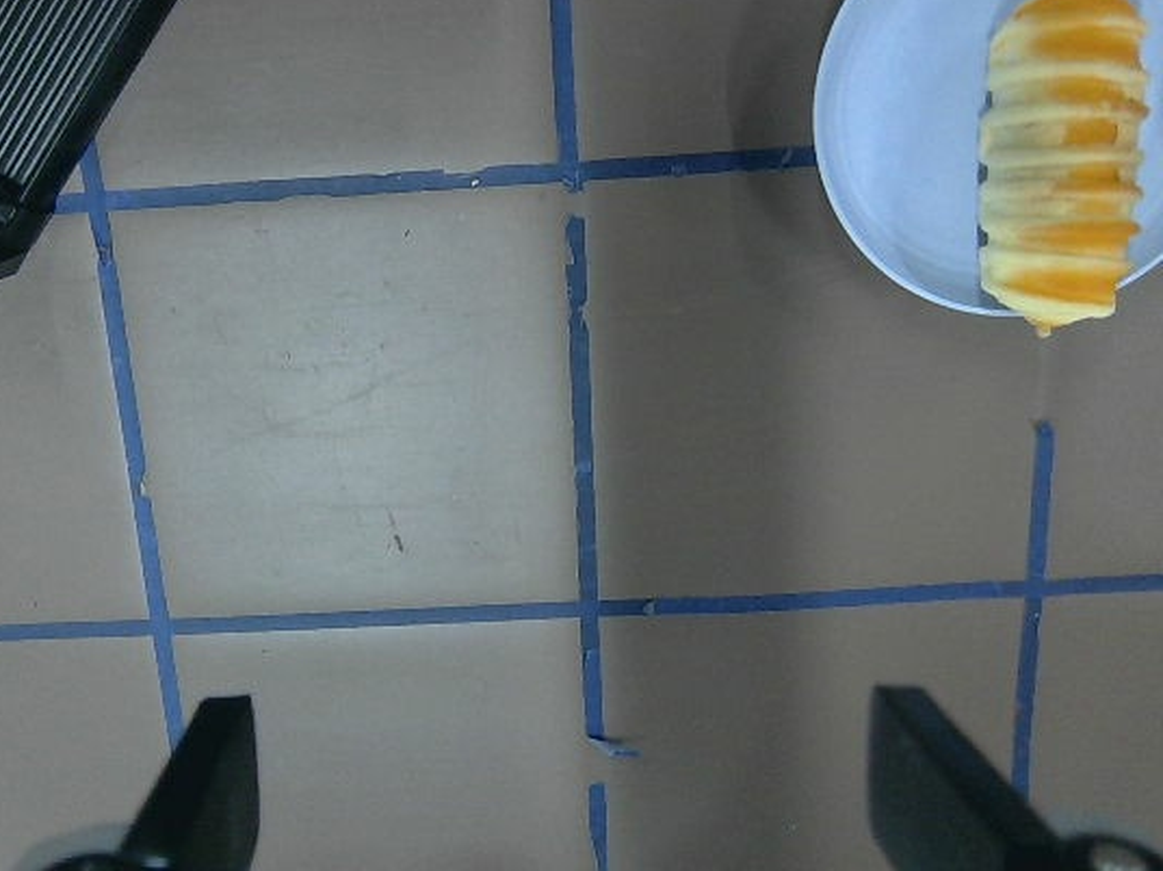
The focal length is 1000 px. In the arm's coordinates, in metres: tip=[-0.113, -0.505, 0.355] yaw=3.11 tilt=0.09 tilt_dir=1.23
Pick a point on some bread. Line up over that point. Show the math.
Bread: at (1068, 157)
Where the gripper would land: (524, 324)
Gap right in the image ≈ 0.238 m
Gap up in the image ≈ 0.080 m
Image right, in the arm's axes = (cos(yaw), sin(yaw)) = (cos(3.11), sin(3.11)) = (-1.000, 0.032)
Image up, in the arm's axes = (-sin(yaw), cos(yaw)) = (-0.032, -1.000)
Move = gap right × image right + gap up × image up = 0.238 × (-1.000, 0.032) + 0.080 × (-0.032, -1.000) = (-0.241, -0.072) m
Target = tip + move = (-0.113, -0.505) + (-0.241, -0.072) = (-0.354, -0.577) m
Distance to move = √((-0.241)² + (-0.072)²) = 0.252 m
Lined up to begin with (within 0.02 m)? 0.252 ≥ 0.02, so no
